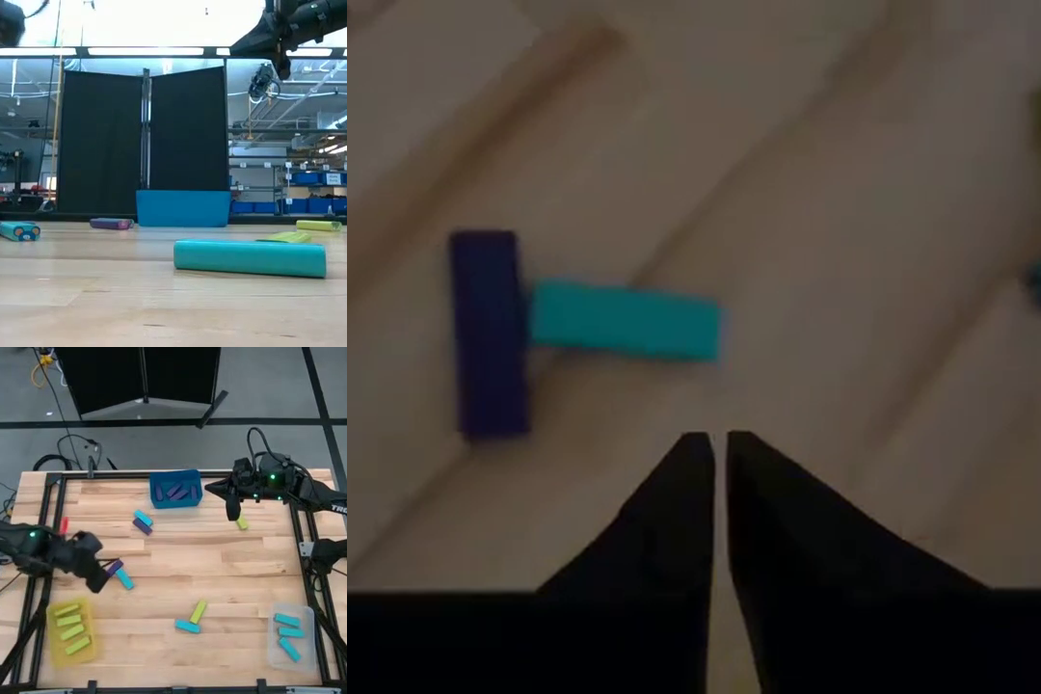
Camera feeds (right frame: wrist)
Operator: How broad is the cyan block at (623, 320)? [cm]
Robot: I'd put it at 2.5 centimeters.
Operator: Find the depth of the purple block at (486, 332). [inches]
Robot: Maybe 8.8 inches.
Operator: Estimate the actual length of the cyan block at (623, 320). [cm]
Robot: I'd say 7.5 centimeters.
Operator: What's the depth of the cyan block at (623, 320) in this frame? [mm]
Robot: 240 millimeters from the camera.
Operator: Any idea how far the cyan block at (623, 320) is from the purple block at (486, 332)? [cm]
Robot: Roughly 5.1 centimeters in a straight line.
